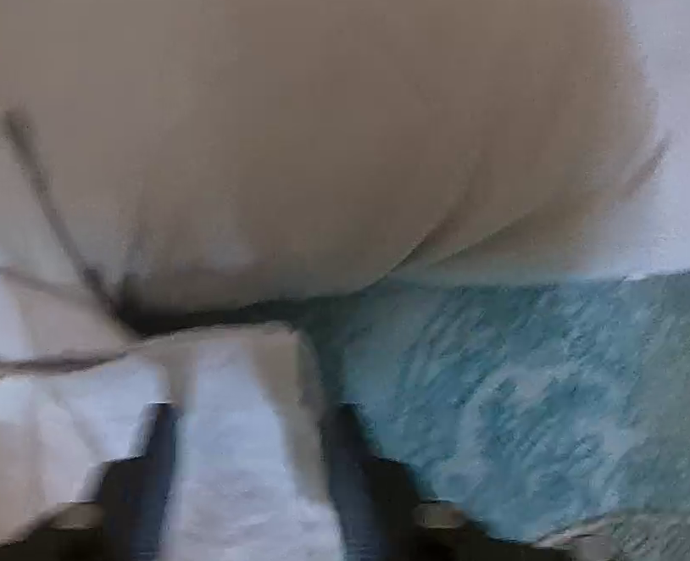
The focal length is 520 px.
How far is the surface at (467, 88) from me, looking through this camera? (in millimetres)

109 millimetres.

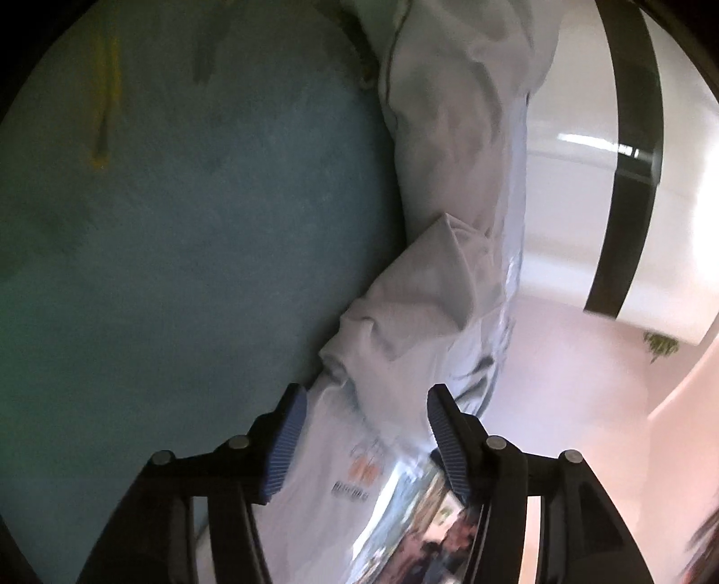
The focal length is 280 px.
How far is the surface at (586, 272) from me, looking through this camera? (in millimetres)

1267 millimetres.

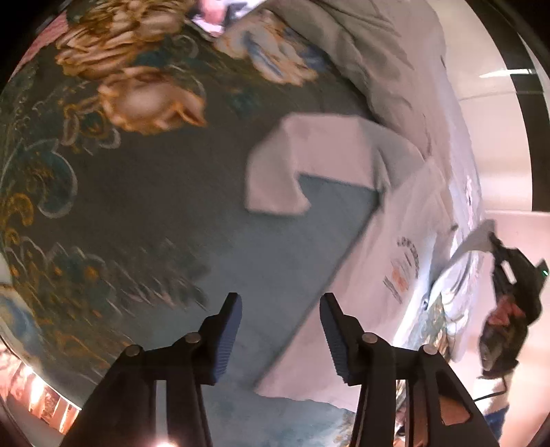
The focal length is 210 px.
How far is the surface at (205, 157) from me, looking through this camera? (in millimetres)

177 millimetres.

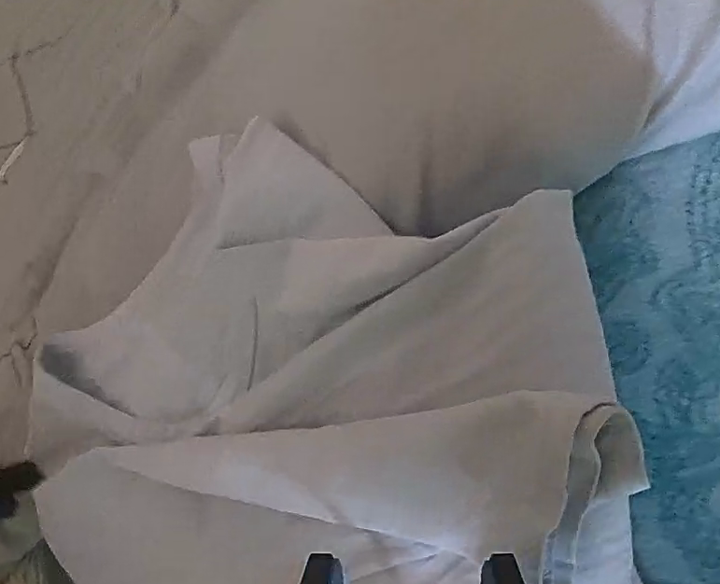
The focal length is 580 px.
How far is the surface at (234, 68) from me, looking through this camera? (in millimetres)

262 millimetres.

